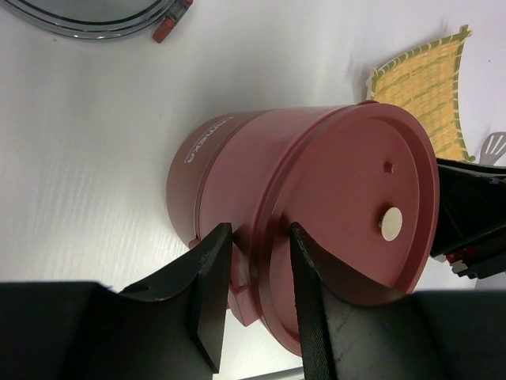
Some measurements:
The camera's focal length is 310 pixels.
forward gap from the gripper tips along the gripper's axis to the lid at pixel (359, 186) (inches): 1.3
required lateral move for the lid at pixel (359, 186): right
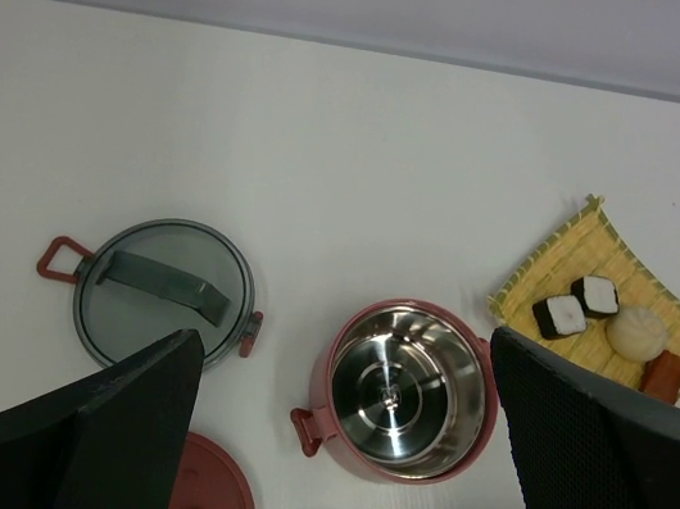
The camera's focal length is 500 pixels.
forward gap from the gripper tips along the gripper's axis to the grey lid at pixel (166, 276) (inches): 6.3
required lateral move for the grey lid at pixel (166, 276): left
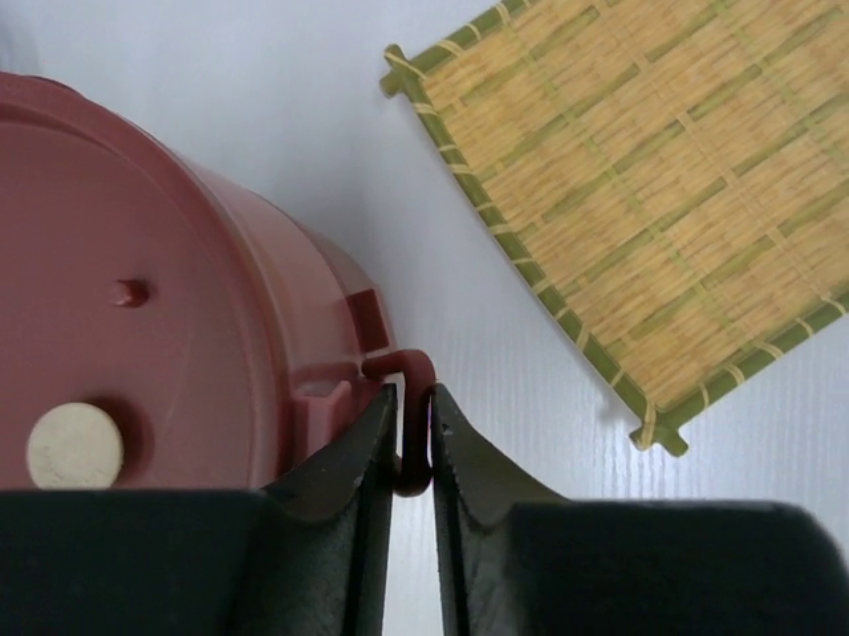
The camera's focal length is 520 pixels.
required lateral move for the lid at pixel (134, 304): left
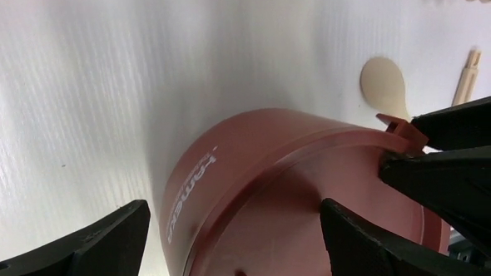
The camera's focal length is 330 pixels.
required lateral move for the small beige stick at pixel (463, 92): right
